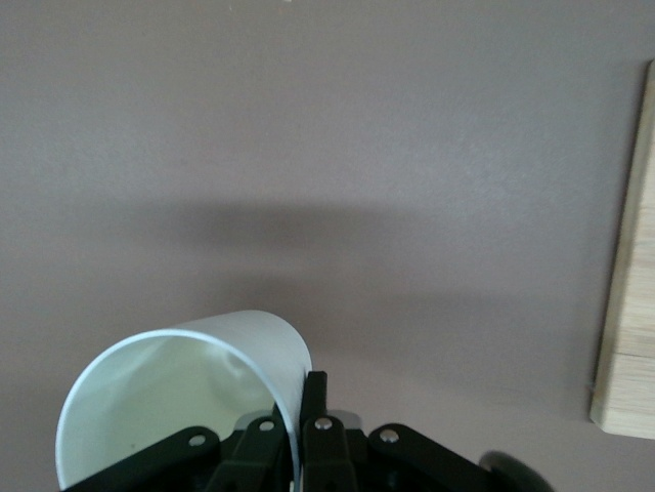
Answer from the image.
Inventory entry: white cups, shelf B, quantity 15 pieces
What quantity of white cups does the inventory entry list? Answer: The entry lists 15 pieces.
depth from camera for the held cup near (184, 396)
Report lengths in inches. Answer: 7.1 inches
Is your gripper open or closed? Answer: Closed on the cup's wall
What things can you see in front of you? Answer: I can see a white cup, black gripper fingers, and part of a light wooden board on a plain grey surface.
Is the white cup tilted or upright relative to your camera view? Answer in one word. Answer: Tilted
